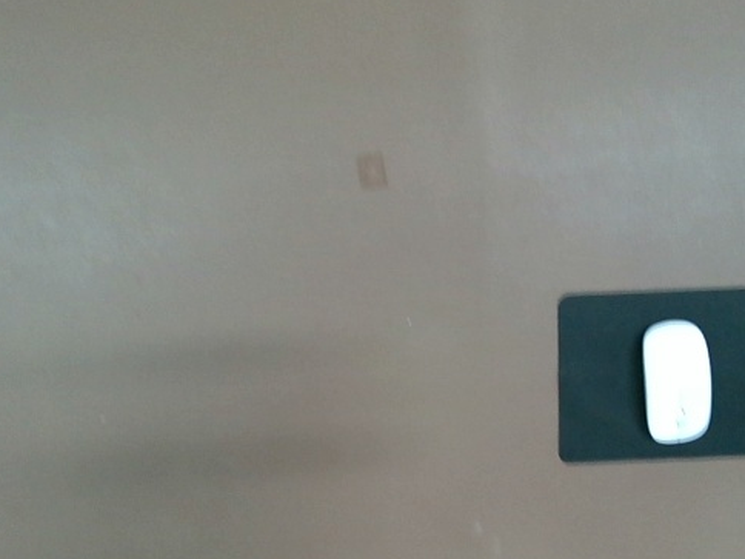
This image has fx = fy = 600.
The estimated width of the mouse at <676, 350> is 2.4 inches.
